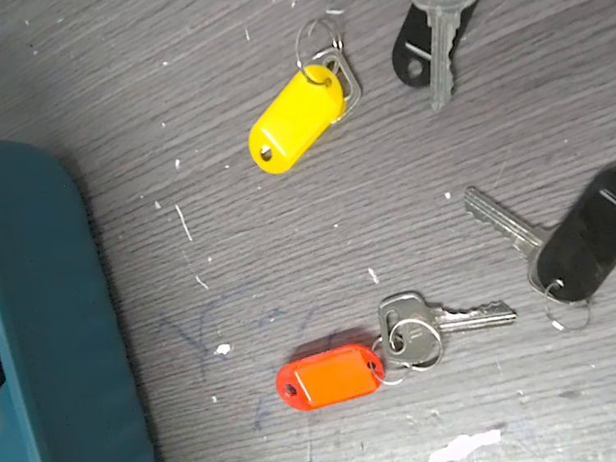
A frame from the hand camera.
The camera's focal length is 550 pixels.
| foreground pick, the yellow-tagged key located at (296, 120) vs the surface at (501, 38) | surface at (501, 38) |
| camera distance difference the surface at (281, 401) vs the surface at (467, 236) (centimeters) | 5.1 |
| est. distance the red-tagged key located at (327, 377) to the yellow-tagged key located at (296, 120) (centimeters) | 9.9 |
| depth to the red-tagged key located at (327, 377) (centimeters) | 23.2 |
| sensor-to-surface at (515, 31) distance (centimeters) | 18.6 |
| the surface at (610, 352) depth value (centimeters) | 18.1 |
